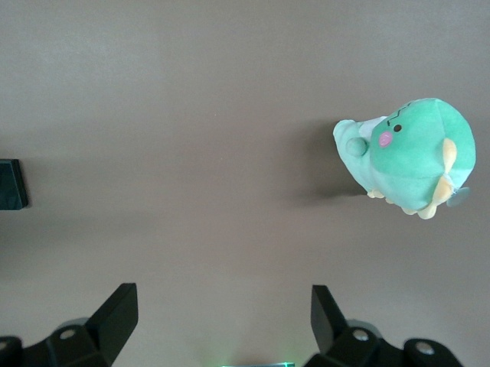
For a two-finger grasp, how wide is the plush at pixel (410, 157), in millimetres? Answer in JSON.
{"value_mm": 156}
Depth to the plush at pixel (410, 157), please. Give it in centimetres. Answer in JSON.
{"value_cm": 30.7}
